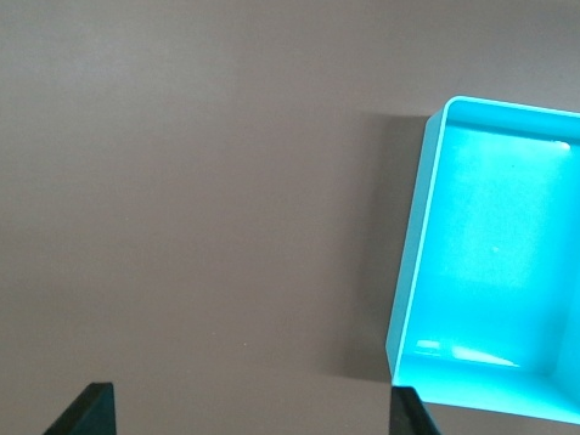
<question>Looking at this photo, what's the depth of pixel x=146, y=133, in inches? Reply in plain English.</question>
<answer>Relative to the camera, pixel x=146, y=133 sits at a depth of 22.6 inches.</answer>
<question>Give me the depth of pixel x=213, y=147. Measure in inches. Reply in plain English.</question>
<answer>Pixel x=213, y=147 lies at roughly 22.7 inches from the camera.</answer>
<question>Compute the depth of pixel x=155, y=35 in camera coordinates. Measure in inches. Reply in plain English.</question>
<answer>Pixel x=155, y=35 lies at roughly 22.1 inches from the camera.</answer>
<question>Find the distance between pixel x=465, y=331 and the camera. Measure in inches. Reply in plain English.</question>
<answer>Relative to the camera, pixel x=465, y=331 sits at a depth of 23.4 inches.</answer>
